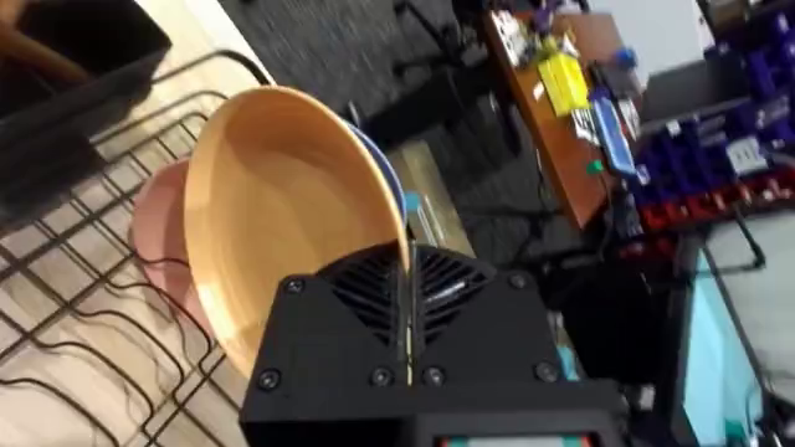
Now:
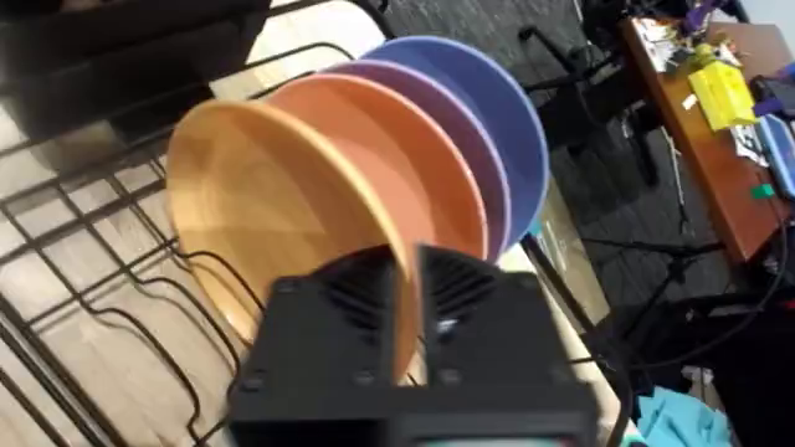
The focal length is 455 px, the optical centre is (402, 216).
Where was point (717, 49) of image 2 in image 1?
[561, 40]
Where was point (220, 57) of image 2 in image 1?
[109, 125]
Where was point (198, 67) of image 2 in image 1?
[87, 137]
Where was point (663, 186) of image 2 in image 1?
[525, 154]
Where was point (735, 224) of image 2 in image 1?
[574, 196]
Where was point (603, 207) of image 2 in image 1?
[474, 177]
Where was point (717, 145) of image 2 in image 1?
[560, 128]
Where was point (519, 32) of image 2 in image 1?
[395, 5]
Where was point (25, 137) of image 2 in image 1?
out of view
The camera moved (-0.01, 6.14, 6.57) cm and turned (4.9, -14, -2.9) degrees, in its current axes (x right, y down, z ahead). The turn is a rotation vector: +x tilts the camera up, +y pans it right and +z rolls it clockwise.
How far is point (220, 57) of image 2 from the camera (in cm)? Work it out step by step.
Same point in image 1: (109, 125)
Lens distortion: small
Corrected for the turn = (109, 125) rotated by (-4.9, 14, 2.9) degrees = (253, 163)
Parallax in y = 163 - 57 = 106 px
Pixels from centre = 163 - 216 = -53 px
Depth = (focal length × move down - pixels from centre × move ahead) / parallax = (455 × 6.14 - (-53) × 6.57) / 106 = (2793.7 - (-348.21)) / 106 = 3141.91 / 106 = 29.6 cm
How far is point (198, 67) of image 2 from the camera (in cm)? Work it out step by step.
Same point in image 1: (87, 137)
Lens distortion: small
Corrected for the turn = (87, 137) rotated by (-4.9, 14, 2.9) degrees = (235, 173)
Parallax in y = 173 - 67 = 106 px
Pixels from centre = 173 - 216 = -43 px
Depth = (focal length × move down - pixels from centre × move ahead) / parallax = (455 × 6.14 - (-43) × 6.57) / 106 = (2793.7 - (-282.51)) / 106 = 3076.21 / 106 = 29.0 cm
